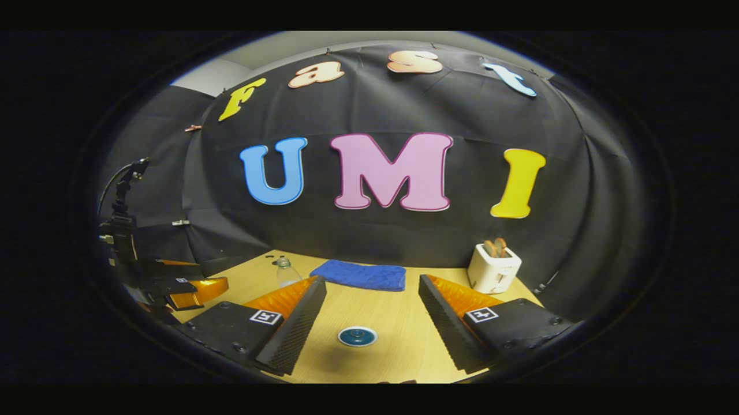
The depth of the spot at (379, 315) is 44.4 cm.
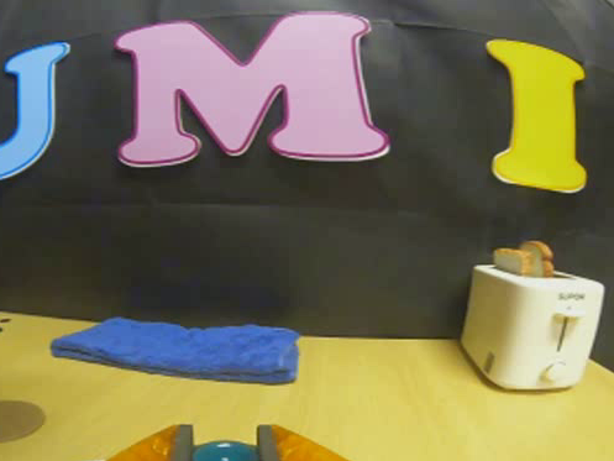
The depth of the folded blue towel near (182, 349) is 45.3 cm.
